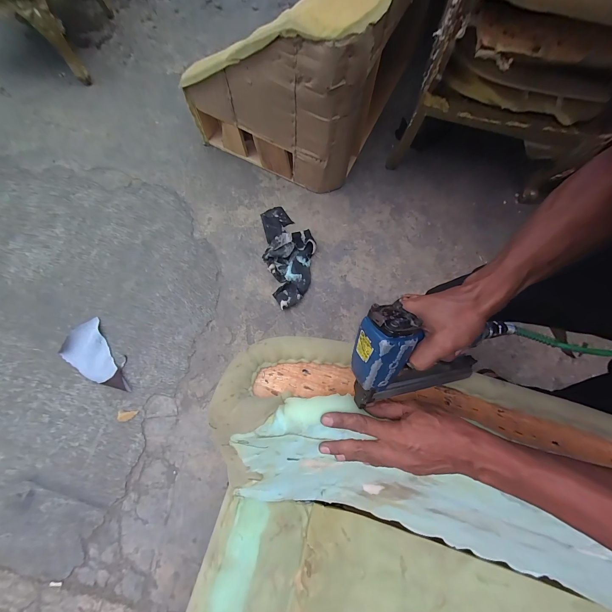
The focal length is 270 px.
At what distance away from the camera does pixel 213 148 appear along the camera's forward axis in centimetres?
120.2

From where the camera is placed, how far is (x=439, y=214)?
3.849ft

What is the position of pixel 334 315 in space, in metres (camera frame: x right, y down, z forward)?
(0.110, 0.037, 1.039)

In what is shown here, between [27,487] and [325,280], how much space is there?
125.9 centimetres

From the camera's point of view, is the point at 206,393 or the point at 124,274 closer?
the point at 206,393

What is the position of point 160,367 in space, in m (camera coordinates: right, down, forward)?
(-0.539, 0.229, 0.991)

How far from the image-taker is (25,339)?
1.002 meters

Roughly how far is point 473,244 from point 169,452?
4.598 ft

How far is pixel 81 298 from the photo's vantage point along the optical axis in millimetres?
1038

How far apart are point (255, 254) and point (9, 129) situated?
4.098ft

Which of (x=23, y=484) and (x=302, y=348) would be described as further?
(x=23, y=484)

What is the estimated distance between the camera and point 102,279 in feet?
3.473

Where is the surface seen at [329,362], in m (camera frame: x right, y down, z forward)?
(0.035, 0.085, 0.402)

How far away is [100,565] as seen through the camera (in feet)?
2.794

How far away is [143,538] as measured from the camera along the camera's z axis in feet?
2.843

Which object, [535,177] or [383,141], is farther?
[383,141]

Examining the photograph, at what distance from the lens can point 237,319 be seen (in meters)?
1.044

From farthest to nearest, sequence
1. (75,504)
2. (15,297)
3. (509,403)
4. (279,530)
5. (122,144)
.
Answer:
1. (122,144)
2. (15,297)
3. (75,504)
4. (279,530)
5. (509,403)

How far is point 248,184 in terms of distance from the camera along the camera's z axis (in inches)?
46.03

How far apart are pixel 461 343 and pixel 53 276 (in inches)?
56.00

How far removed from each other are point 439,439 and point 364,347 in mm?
135

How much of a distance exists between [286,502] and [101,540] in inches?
25.86

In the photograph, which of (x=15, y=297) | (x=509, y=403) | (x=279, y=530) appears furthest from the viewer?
(x=15, y=297)
